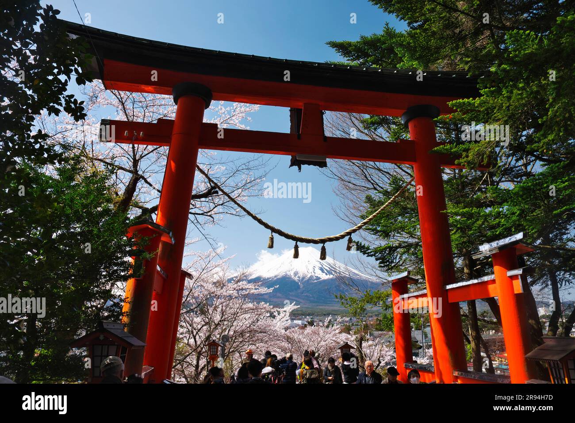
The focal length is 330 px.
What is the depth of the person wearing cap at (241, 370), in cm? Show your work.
Edges: (248, 359), (235, 383)
True size ≈ 33.9 cm
Apparent size = sqrt((248 - 235)^2 + (383 - 359)^2) = 27 px
Depth = focal length * true size / apparent size = 330 * 33.9 / 27 = 414.3 cm
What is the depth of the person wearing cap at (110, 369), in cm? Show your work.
Edges: (112, 355), (112, 383)
True size ≈ 23.9 cm
Apparent size = 383 - 355 = 28 px
Depth = focal length * true size / apparent size = 330 * 23.9 / 28 = 281.7 cm
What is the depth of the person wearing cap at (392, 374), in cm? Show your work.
Edges: (381, 382), (403, 382)
True size ≈ 29.1 cm
Apparent size = 403 - 381 = 22 px
Depth = focal length * true size / apparent size = 330 * 29.1 / 22 = 436.5 cm
